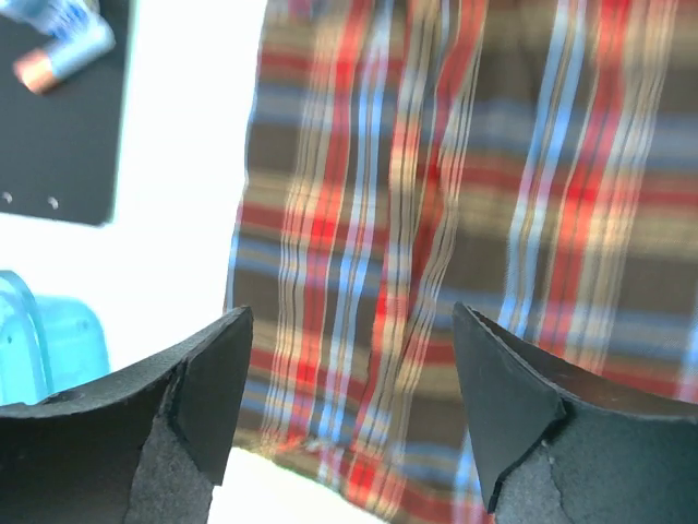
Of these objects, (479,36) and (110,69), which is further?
(110,69)

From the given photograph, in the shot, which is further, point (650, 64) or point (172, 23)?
point (172, 23)

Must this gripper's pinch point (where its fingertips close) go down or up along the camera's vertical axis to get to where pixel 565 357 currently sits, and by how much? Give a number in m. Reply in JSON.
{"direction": "down", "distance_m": 0.043}

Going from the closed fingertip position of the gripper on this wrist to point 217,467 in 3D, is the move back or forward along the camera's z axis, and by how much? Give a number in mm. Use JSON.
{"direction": "back", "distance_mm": 36}

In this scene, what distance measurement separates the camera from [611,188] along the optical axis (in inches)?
10.42

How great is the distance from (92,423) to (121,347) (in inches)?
16.54

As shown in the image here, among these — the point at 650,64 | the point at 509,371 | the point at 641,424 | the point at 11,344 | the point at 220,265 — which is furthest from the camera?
the point at 11,344

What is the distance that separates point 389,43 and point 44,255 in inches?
16.79

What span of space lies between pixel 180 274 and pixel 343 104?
214mm

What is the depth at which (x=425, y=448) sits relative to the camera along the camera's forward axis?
306 mm

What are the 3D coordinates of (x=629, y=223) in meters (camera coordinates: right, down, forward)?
(0.171, -0.025, 0.264)

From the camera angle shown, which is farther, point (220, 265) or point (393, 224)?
point (220, 265)

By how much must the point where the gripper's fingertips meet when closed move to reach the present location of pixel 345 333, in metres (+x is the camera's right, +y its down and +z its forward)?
(-0.006, 0.034, 0.171)

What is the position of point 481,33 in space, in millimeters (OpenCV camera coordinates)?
(83, -152, 280)

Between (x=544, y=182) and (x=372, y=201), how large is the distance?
117mm

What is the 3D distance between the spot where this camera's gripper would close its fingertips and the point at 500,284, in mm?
162

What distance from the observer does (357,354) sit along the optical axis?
0.315 m

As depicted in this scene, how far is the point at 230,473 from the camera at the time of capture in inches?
15.01

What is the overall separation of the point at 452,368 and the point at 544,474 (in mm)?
222

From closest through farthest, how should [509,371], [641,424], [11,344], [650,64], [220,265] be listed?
[641,424], [509,371], [650,64], [220,265], [11,344]

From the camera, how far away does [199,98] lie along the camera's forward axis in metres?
0.382

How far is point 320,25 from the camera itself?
1.059 feet

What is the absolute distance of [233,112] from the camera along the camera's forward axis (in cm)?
36.9

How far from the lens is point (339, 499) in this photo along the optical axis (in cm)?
33.9

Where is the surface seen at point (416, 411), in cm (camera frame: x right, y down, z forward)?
(4.3, 10.4, 30.2)

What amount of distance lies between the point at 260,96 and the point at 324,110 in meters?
0.055

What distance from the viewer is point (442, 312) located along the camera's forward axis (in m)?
0.284
